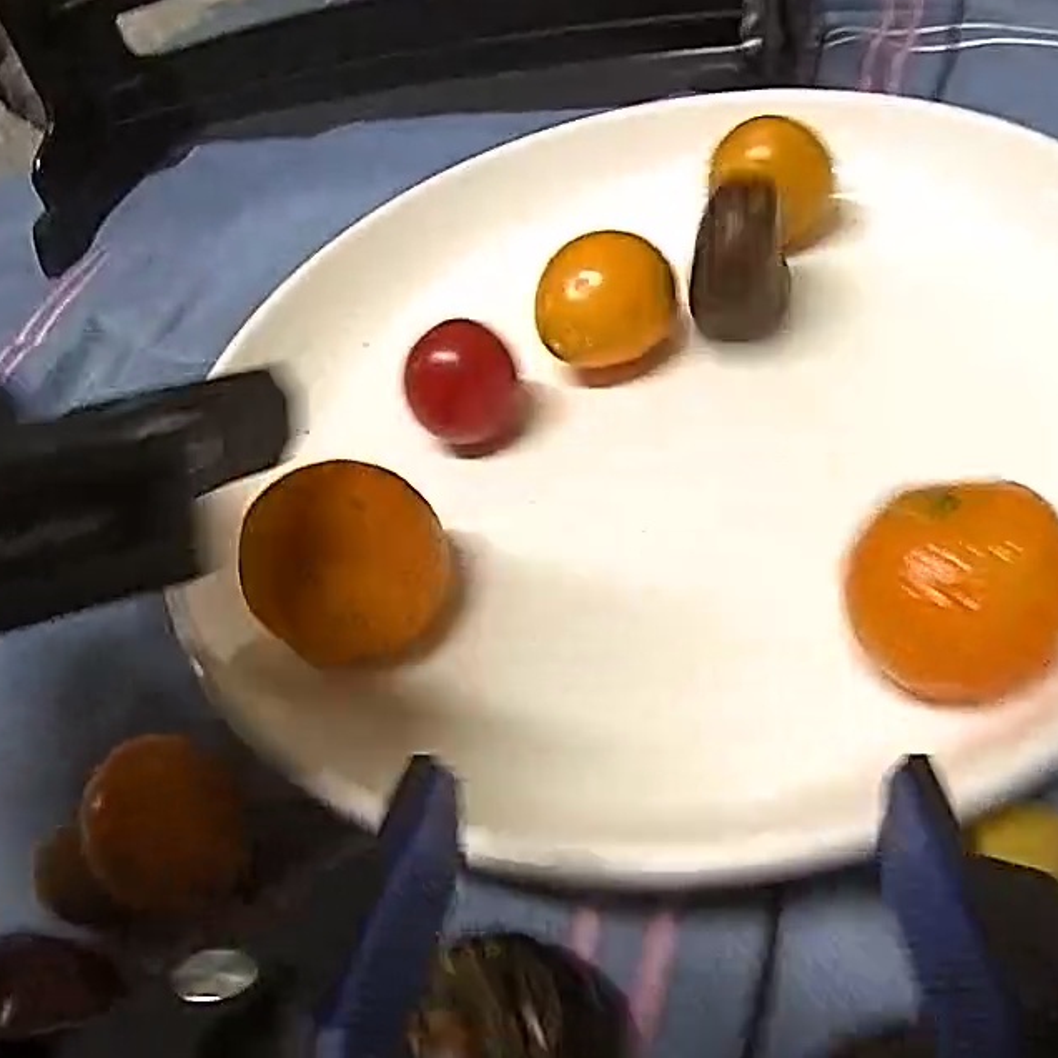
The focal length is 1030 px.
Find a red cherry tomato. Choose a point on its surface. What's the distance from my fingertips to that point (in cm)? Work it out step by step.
Where the fingertips would meet: pixel (682, 802), depth ≈ 12.9 cm
Red cherry tomato: pixel (458, 383), depth ≈ 23.9 cm
Forward = object depth - fingertip depth = 23.9 - 12.9 = 11.0 cm
Right of the fingertips ≈ -5.2 cm
Down from the fingertips ≈ -6.9 cm
Total distance = √(forward² + right² + down²) = √(11.0² + (-5.2)² + (-6.9)²) = 14.0 cm
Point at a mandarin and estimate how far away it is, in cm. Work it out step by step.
Location: (962, 591)
Edges: (961, 481), (961, 709)
Apparent size = 709 - 481 = 228 px
Real size ≈ 4.0 cm
Depth = focal length · real size / apparent size = 1030 · 4.0 / 228 = 18.1 cm
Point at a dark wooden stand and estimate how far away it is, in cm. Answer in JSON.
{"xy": [405, 39], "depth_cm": 38.1}
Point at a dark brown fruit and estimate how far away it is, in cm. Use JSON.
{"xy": [741, 263], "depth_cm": 24.7}
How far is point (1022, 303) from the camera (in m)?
0.25
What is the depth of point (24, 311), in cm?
38.8
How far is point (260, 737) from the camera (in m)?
0.17
